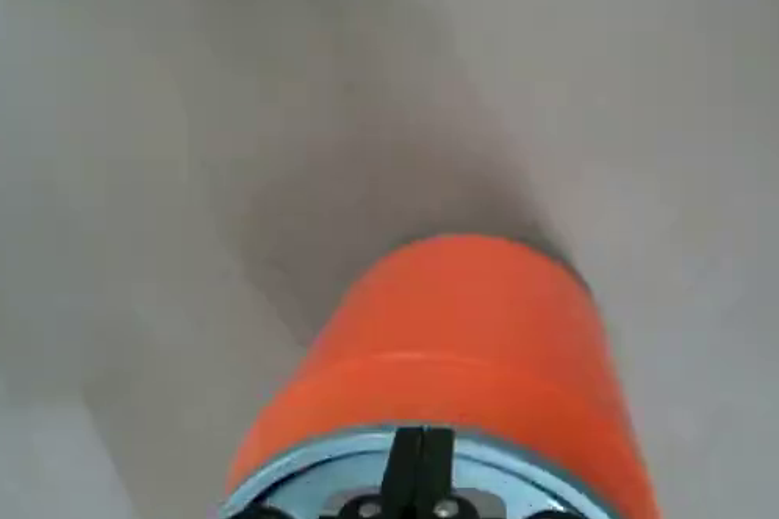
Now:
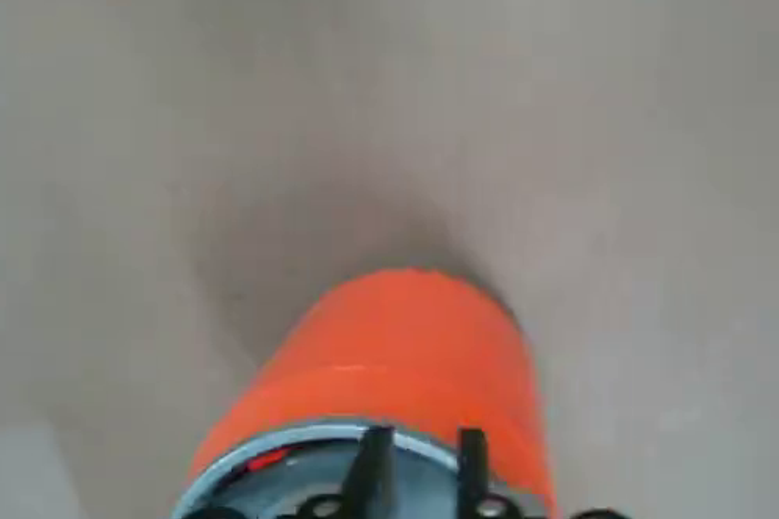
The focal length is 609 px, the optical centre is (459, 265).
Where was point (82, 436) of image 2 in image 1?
[112, 416]
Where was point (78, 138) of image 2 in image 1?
[92, 79]
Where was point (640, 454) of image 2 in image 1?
[740, 443]
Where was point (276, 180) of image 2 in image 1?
[317, 125]
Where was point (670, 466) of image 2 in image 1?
[774, 458]
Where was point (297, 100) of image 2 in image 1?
[342, 28]
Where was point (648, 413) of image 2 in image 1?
[752, 397]
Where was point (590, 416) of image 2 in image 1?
[682, 400]
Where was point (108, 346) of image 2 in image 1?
[136, 317]
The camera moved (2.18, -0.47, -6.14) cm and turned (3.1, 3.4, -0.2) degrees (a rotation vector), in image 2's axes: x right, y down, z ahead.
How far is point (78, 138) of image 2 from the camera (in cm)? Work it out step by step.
Match in image 1: (92, 79)
Lens distortion: small
Corrected for the turn = (92, 79) rotated by (-3.1, -3.4, 0.2) degrees = (48, 107)
Shift in y = 107 − 138 = -31 px
Pixels from centre = 107 − 265 = -158 px
Depth = (focal length × move down − pixels from centre × move ahead) / shift = (609 × (-0.47) − (-158) × (-6.14)) / (-31) = (-286.23 − 970.12) / (-31) = -1256.35 / (-31) = 40.5 cm
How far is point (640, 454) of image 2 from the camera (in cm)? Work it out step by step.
Match in image 1: (740, 443)
Lens distortion: small
Corrected for the turn = (740, 443) rotated by (-3.1, -3.4, 0.2) degrees = (701, 475)
Shift in x = 701 − 640 = 61 px
Pixels from centre = 701 − 459 = 242 px
Depth = (focal length × move right − pixels from centre × move ahead) / shift = (609 × 2.18 − 242 × (-6.14)) / 61 = (1327.62 − (-1485.88)) / 61 = 2813.5 / 61 = 46.1 cm
